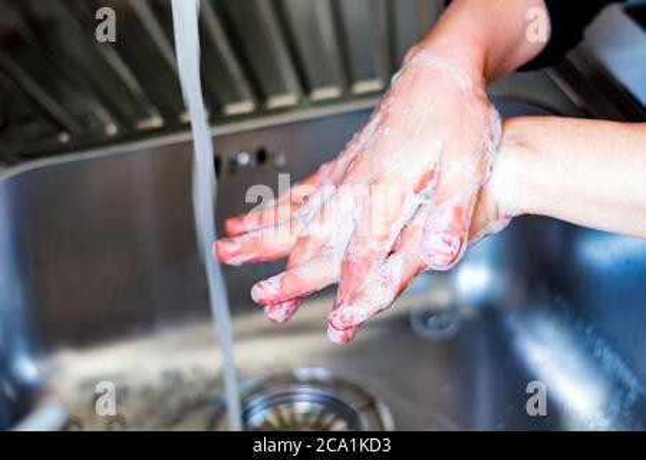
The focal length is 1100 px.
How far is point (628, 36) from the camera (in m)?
0.68
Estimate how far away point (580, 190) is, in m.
0.58
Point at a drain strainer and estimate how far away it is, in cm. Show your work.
Pixel: (306, 404)
Endpoints: (218, 401), (388, 410)
Size in pixels = √((388 − 218)² + (410 − 401)²) = 170 px
Actual size ≈ 11.0 cm
Distance = focal length × actual size ÷ size in pixels = 1100 × 11.0 ÷ 170 = 71.2 cm
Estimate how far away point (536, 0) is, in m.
0.66
